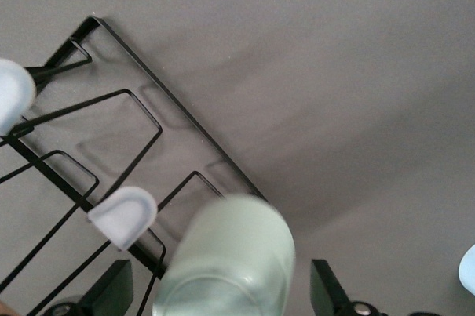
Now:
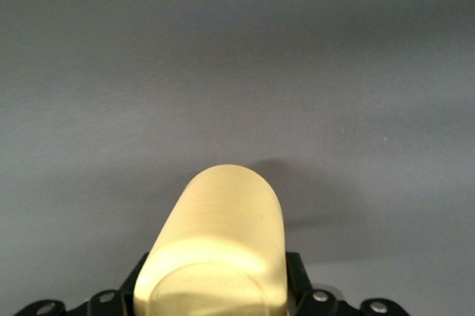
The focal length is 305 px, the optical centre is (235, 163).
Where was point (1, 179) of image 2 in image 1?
out of view
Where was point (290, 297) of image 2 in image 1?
on the gripper
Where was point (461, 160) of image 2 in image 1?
out of view
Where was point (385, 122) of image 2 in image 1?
out of view
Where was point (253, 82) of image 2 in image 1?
out of view
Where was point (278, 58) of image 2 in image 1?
out of view
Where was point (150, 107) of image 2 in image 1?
out of view
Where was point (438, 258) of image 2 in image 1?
out of view
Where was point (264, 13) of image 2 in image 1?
out of view
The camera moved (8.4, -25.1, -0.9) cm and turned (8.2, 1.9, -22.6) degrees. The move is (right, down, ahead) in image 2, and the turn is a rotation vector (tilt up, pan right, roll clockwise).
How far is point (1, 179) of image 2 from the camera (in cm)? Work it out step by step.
Match in image 1: out of view, so can't triangulate
Estimated depth ~ 24.2 cm
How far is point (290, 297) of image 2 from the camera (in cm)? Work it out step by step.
Match in image 1: it moves with the camera, so can't triangulate
Estimated depth ~ 13.0 cm
